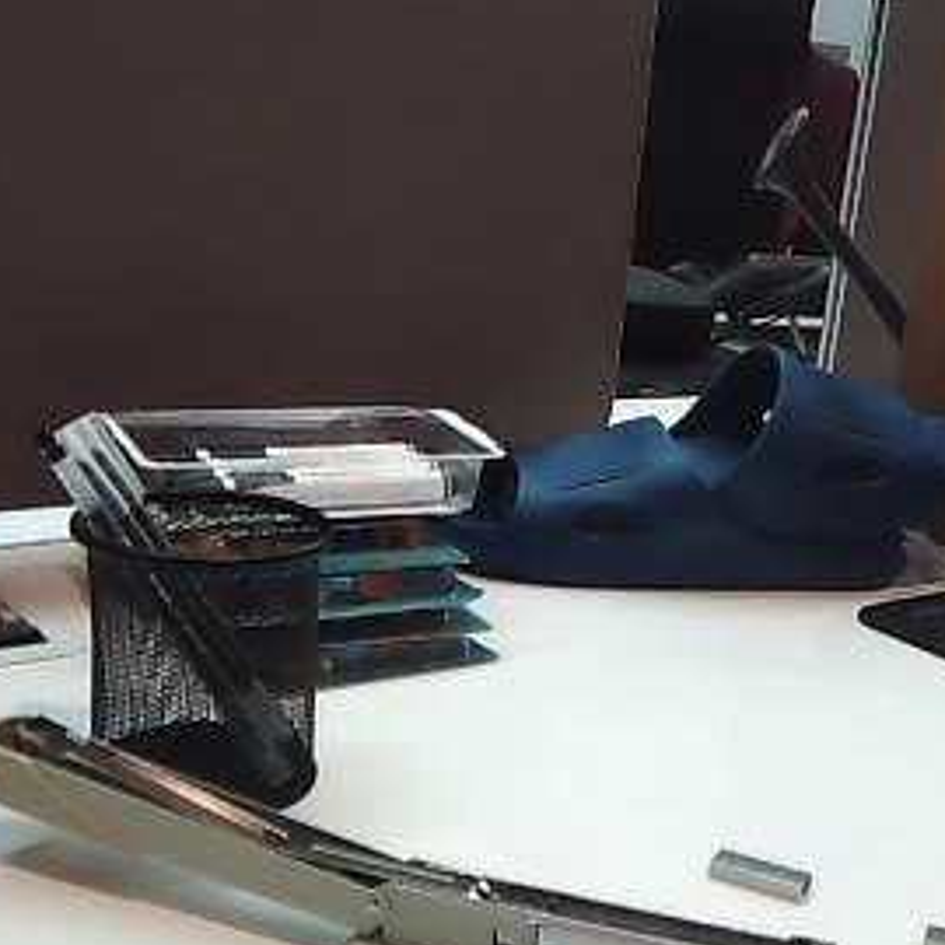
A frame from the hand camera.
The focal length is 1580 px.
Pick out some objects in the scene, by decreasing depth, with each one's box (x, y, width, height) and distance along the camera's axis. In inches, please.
- clear plastic case: [112, 406, 392, 112], 29.6 in
- black mesh pen holder: [74, 494, 255, 311], 21.6 in
- silver staple strip: [707, 847, 105, 56], 21.5 in

